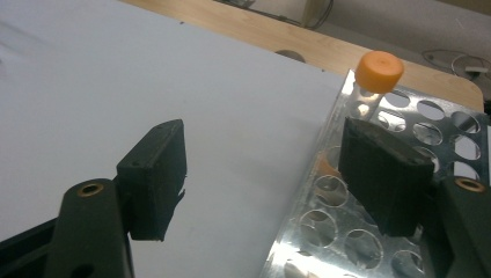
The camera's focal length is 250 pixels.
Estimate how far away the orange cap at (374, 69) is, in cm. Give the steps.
Physical span ≈ 2.0 cm
Opposite edges: (359, 62), (397, 81)
Span in pixels = √((397 − 359)² + (81 − 62)²) = 42 px
Distance = focal length × physical span / span in pixels = 250 × 2.0 / 42 = 11.9 cm
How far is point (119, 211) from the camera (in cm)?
6.1
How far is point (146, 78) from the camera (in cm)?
28.7
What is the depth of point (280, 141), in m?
0.247
